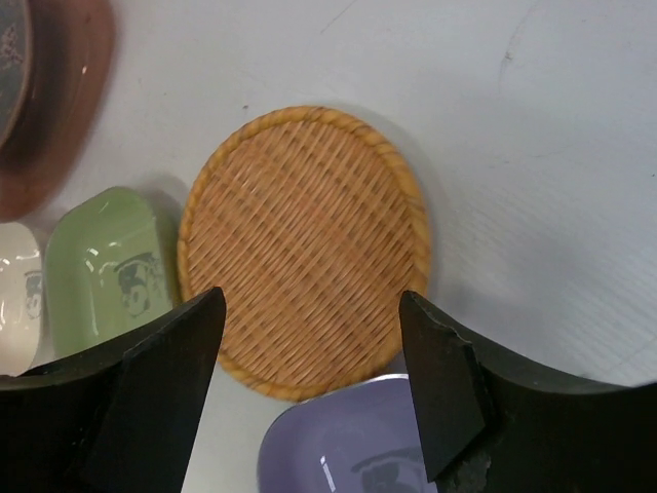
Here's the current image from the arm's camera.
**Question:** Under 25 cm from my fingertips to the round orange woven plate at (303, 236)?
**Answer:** Yes

